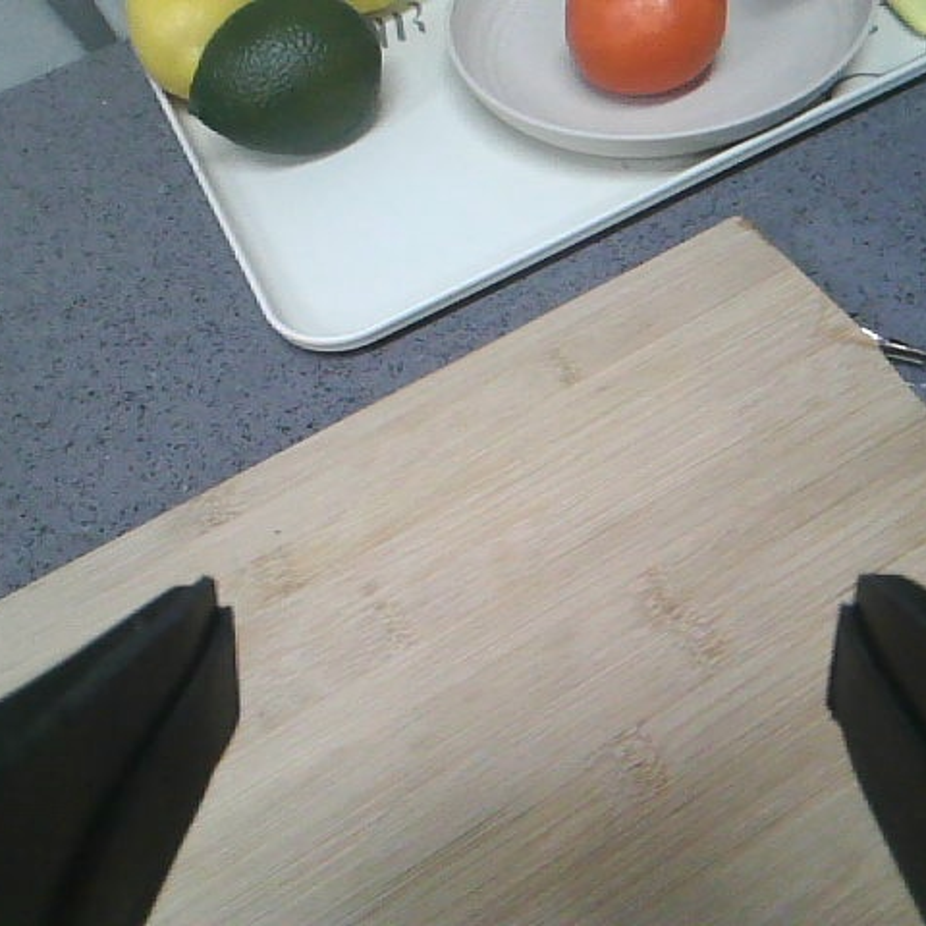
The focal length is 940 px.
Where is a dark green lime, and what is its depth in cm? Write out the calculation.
Location: (290, 68)
Endpoints: (193, 77), (379, 77)
Size in pixels = 379 - 193 = 186 px
Real size ≈ 8.0 cm
Depth = focal length · real size / size in pixels = 940 · 8.0 / 186 = 40.4 cm
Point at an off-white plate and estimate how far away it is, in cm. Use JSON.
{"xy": [788, 49], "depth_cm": 45.0}
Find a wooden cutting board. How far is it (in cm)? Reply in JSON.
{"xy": [539, 593], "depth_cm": 30.0}
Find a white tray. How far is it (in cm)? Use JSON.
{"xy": [363, 240], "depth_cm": 41.7}
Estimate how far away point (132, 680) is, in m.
0.089
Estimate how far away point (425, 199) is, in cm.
42.6
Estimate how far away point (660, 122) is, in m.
0.433
